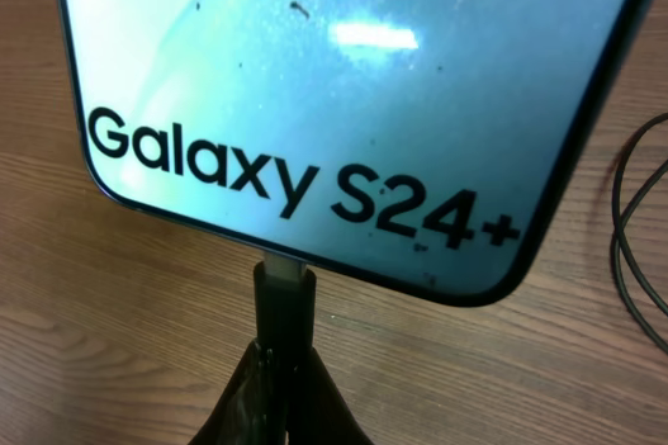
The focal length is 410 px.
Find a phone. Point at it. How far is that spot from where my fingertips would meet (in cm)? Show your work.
Where the fingertips would meet: at (291, 366), depth: about 9.5 cm
Phone: at (345, 126), depth: about 5.5 cm
Ahead = object depth - fingertip depth = 5.5 - 9.5 = -4.0 cm
Right of the fingertips: about 0.7 cm
Down from the fingertips: about -4.7 cm
Distance = sqrt(ahead^2 + right^2 + down^2) = sqrt((-4.0)^2 + 0.7^2 + (-4.7)^2) = 6.2 cm
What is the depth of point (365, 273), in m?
0.06
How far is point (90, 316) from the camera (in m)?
0.41
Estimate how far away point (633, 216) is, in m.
0.30
